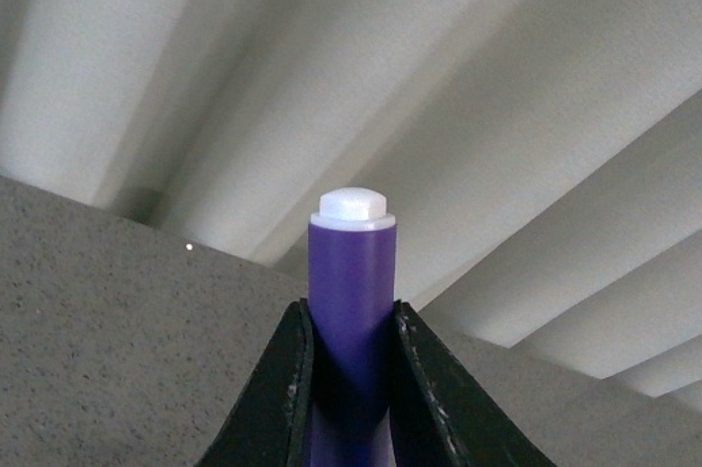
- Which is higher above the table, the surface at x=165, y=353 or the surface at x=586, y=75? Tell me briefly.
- It's the surface at x=586, y=75.
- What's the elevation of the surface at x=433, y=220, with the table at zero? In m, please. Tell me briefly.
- It's 0.101 m up.
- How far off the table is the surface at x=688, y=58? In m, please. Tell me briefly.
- Its height is 0.294 m.
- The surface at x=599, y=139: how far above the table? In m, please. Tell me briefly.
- It's 0.228 m up.
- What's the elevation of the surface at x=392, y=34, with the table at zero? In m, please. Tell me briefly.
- Its height is 0.212 m.
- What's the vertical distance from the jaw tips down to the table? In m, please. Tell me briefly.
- The drop is 0.219 m.
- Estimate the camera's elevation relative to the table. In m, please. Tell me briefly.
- The camera is at 0.283 m.
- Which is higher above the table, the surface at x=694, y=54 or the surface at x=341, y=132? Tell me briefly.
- The surface at x=694, y=54 is higher.
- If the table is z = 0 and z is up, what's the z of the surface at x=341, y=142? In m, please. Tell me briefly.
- Its height is 0.138 m.
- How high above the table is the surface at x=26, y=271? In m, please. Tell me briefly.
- Its height is 0.000 m.
